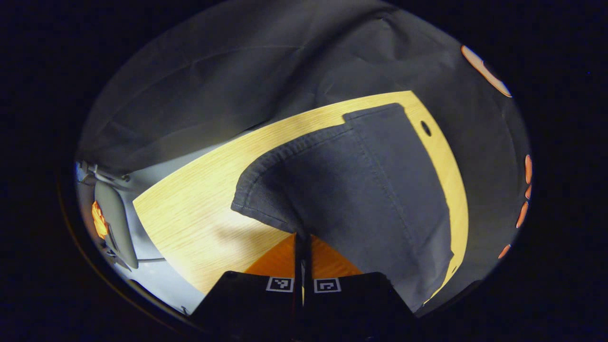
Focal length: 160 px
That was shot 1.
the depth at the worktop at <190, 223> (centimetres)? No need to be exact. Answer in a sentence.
The picture puts the worktop at <190, 223> at a depth of 12 centimeters.
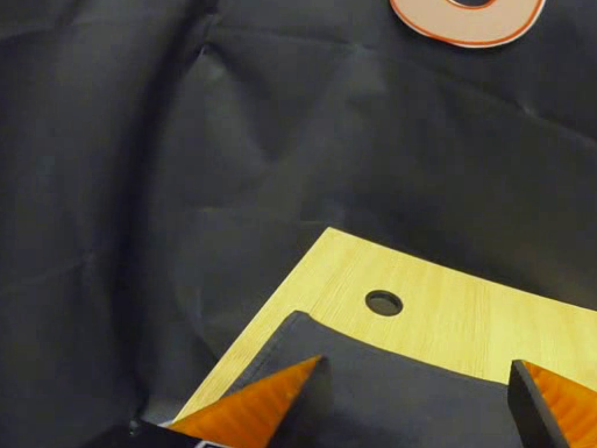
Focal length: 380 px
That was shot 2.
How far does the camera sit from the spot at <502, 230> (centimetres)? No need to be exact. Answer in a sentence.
The spot at <502, 230> has a depth from the camera of 56 centimeters.
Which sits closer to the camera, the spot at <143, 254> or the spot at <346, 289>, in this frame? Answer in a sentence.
Between the spot at <143, 254> and the spot at <346, 289>, the one that comes first in depth is the spot at <346, 289>.
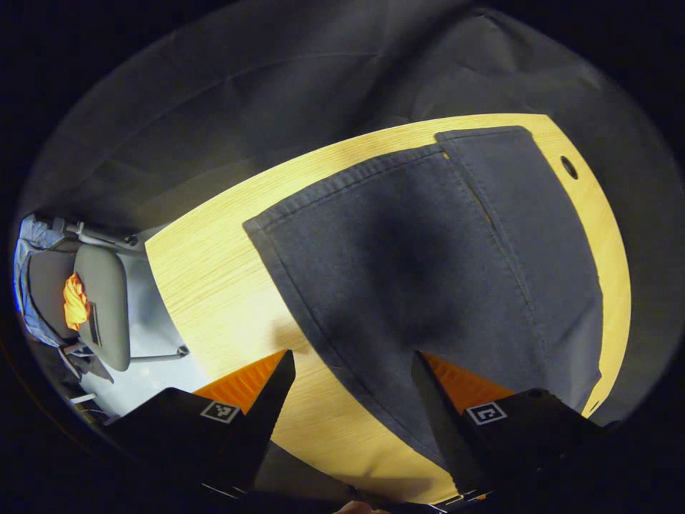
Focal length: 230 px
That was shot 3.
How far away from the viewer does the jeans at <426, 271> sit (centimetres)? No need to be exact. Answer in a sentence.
The picture puts the jeans at <426, 271> at a depth of 19 centimeters.
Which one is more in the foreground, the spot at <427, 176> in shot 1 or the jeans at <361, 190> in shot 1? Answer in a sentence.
Of the jeans at <361, 190> in shot 1 and the spot at <427, 176> in shot 1, the one nearer the lens is the jeans at <361, 190> in shot 1.
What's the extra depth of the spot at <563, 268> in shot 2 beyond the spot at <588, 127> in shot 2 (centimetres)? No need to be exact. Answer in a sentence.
Behind the spot at <588, 127> in shot 2, at a greater camera distance, sits the spot at <563, 268> in shot 2, by 13 centimeters.
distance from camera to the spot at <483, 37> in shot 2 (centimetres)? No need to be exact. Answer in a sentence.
Along the camera's viewing axis, the spot at <483, 37> in shot 2 is 42 centimeters out.
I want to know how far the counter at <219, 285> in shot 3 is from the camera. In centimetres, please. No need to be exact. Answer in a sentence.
The distance from the camera to the counter at <219, 285> in shot 3 is 18 centimeters.
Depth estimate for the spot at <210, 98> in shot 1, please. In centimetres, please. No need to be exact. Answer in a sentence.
The estimated depth of the spot at <210, 98> in shot 1 from the camera is 42 centimeters.
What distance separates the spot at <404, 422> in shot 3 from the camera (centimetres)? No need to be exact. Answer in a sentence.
The spot at <404, 422> in shot 3 is at a depth of 17 centimeters.
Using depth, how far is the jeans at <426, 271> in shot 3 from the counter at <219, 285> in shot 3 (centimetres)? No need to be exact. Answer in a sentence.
The jeans at <426, 271> in shot 3 and the counter at <219, 285> in shot 3 sit about 18 centimeters from each other.
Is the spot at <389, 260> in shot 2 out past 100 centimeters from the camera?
no
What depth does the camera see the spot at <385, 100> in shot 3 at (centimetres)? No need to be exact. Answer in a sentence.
The camera sees the spot at <385, 100> in shot 3 at a depth of 55 centimeters.
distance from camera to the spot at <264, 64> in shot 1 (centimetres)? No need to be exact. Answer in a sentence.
Measured from the camera, the spot at <264, 64> in shot 1 is 38 centimeters away.
